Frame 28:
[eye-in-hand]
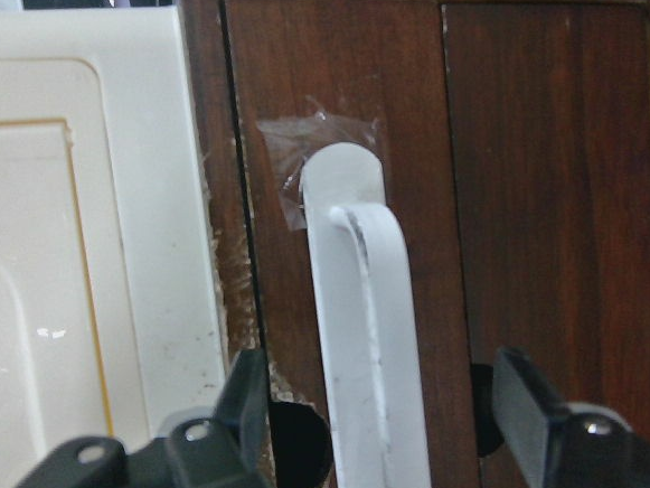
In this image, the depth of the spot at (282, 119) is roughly 0.18 meters.
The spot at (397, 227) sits 0.16 meters from the camera.
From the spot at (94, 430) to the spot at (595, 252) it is 0.21 meters.
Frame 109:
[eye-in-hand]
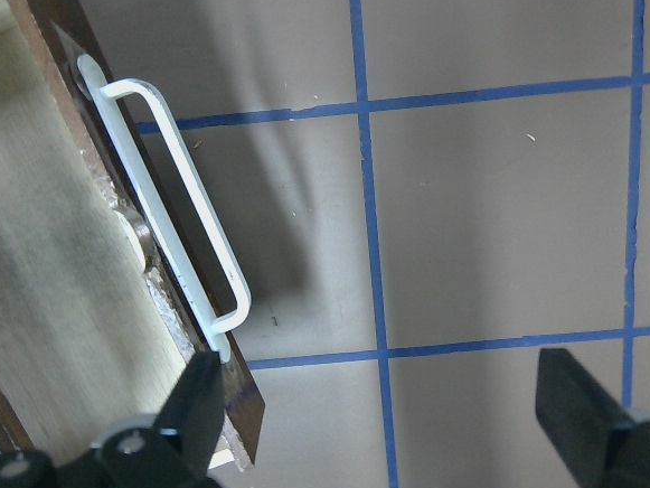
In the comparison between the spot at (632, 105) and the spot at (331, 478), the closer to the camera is the spot at (632, 105).
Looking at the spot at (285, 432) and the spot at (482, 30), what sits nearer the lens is the spot at (482, 30).
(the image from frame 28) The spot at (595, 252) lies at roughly 0.22 meters from the camera.
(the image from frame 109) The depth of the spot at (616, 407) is 0.11 meters.
